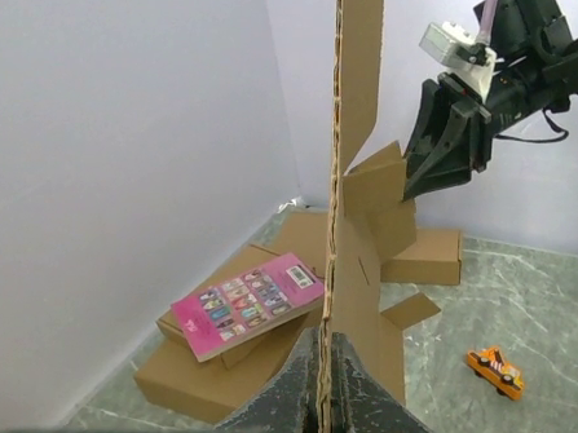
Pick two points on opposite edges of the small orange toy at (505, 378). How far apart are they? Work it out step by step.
True size ≈ 7.7 cm
Edges: (479, 352), (521, 394)
Size in the image = √((521 − 479)² + (394 − 352)²) = 59 px
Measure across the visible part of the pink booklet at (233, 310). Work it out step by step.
True size ≈ 19.7 cm
Edges: (183, 334), (312, 273)
Size in the image = √((312 − 183)² + (334 − 273)²) = 143 px
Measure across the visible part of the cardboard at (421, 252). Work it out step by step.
True size ≈ 9.6 cm
Edges: (420, 284), (423, 229)
Size in the image = √((423 − 420)² + (284 − 229)²) = 55 px
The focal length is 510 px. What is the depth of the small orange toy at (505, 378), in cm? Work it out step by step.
Depth = focal length × true size / size in the image = 510 × 7.7 / 59 = 66.6 cm
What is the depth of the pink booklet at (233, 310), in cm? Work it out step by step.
Depth = focal length × true size / size in the image = 510 × 19.7 / 143 = 70.3 cm
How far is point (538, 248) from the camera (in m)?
0.925
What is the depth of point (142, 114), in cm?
72.5
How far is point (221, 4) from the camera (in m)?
0.799
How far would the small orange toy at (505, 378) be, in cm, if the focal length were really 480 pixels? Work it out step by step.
Depth = focal length × true size / size in the image = 480 × 7.7 / 59 = 62.6 cm
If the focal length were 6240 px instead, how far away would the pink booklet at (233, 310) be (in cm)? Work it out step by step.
Depth = focal length × true size / size in the image = 6240 × 19.7 / 143 = 859.6 cm
